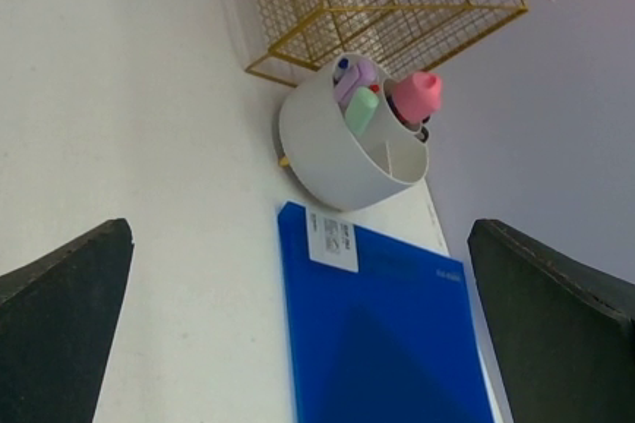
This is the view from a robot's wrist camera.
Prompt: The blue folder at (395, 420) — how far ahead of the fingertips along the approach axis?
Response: 7.7 cm

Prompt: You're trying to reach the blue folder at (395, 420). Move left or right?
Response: Right

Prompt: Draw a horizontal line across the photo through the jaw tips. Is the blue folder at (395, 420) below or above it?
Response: Below

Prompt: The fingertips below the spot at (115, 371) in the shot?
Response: No

